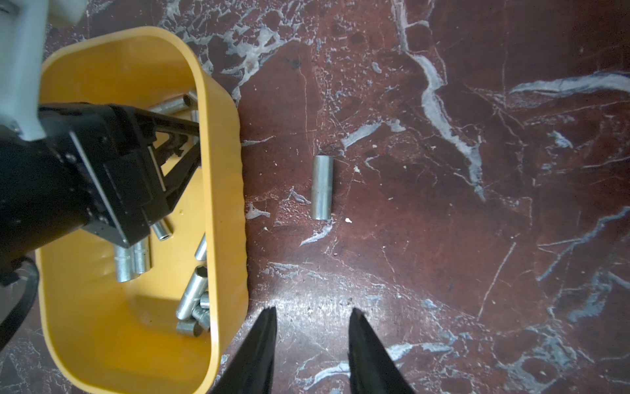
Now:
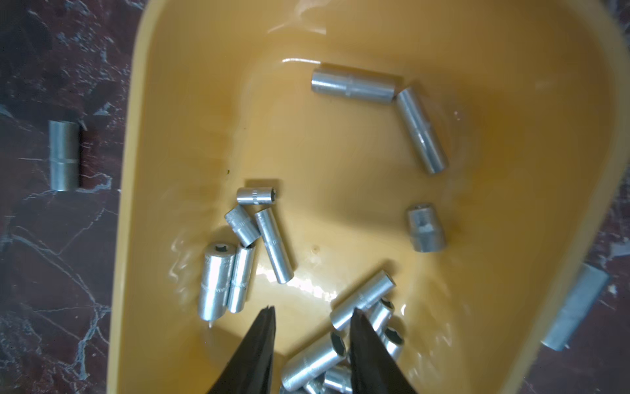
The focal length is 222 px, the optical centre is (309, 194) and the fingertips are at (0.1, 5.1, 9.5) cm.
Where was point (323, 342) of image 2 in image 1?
[193, 276]
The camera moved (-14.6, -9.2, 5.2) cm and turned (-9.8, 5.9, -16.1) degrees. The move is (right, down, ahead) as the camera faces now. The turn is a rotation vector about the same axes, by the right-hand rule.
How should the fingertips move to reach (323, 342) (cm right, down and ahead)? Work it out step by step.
Same point in image 1: (193, 276)
Lens distortion: small
Corrected for the turn = (193, 276) rotated by (9.8, -5.9, 16.1) degrees = (153, 200)
Parallax in x = 153 - 323 = -170 px
Pixels from centre = 153 - 309 = -156 px
Depth = (focal length * move right - pixels from centre * move ahead) / parallax = (222 * (-14.6) - (-156) * 5.2) / (-170) = (-3241.2 - (-811.2)) / (-170) = -2430 / (-170) = 14.3 cm
Right of the camera ≈ 0.9 cm
Down from the camera ≈ 9.0 cm
From the fingertips = (right, down, depth) - fingertips = (0.9, 9.0, 14.3) - (0.1, 5.1, 9.5) = (0.8, 3.9, 4.8) cm
Is that point where the fingertips would close? no
